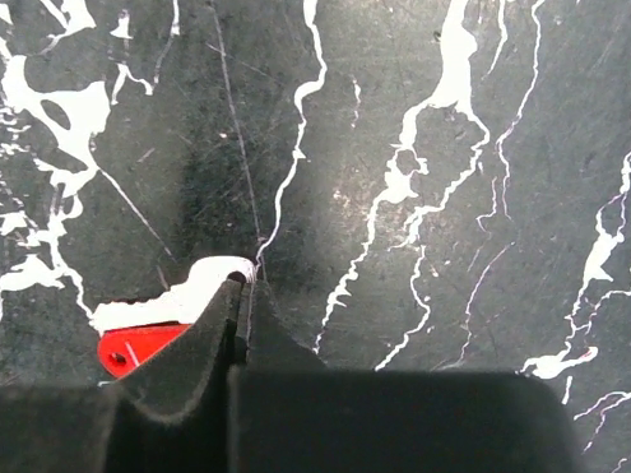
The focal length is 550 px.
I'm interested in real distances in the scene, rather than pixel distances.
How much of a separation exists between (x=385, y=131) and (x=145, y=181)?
6.6cm

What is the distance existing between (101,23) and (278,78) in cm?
4.6

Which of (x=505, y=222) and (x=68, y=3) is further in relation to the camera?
(x=505, y=222)

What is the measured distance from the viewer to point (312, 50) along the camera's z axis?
13.9 centimetres

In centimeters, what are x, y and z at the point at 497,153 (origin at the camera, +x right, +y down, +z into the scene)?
(4.9, -2.3, 15.4)

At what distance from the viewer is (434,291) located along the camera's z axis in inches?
6.67

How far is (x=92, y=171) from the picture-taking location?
0.481ft

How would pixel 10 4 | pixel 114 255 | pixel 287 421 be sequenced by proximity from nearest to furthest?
pixel 287 421 < pixel 10 4 < pixel 114 255

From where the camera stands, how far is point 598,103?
0.494ft

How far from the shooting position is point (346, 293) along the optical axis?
0.17 meters

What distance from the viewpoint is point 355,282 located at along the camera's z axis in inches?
6.55

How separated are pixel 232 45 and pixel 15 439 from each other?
122mm

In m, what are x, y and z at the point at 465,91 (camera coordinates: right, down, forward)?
(0.039, -0.038, 0.146)

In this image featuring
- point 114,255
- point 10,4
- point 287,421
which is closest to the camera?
point 287,421

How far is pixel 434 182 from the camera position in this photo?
0.511ft

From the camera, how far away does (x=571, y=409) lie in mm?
192

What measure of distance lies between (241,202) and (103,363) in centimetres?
6.8

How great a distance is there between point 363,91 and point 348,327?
7.1cm

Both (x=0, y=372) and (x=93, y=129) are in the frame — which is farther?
(x=0, y=372)

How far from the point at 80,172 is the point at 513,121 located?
117 millimetres

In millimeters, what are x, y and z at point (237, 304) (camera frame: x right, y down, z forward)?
(-17, 15, 122)

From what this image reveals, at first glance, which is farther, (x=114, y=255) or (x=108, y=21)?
(x=114, y=255)

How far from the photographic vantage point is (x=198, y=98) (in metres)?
0.14
